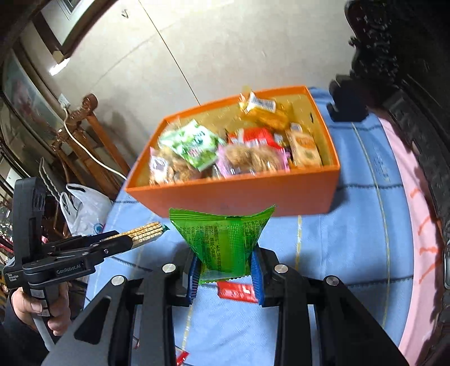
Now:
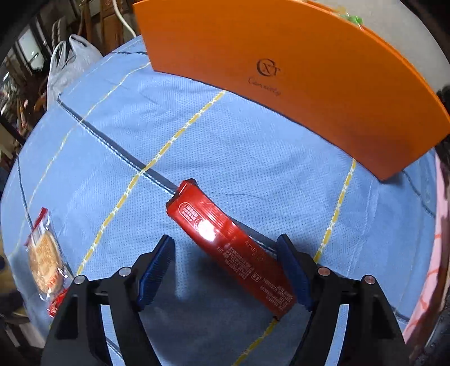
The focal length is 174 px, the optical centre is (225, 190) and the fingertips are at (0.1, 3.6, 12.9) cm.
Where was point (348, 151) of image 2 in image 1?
[293, 213]
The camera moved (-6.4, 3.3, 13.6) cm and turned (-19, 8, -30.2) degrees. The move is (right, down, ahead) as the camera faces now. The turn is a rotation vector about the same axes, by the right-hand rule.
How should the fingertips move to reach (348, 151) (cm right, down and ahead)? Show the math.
Match in image 1: (293, 213)
Lens distortion: too large to triangulate
Estimated depth ≈ 13.8 cm
Right of the camera ≈ 12.3 cm
Down from the camera ≈ -4.0 cm
From the fingertips = (right, down, depth) - fingertips = (12.3, -4.0, 13.8) - (0.1, 3.6, 12.9) = (12.2, -7.6, 0.9) cm
Would the fingertips close on that exact spot? no
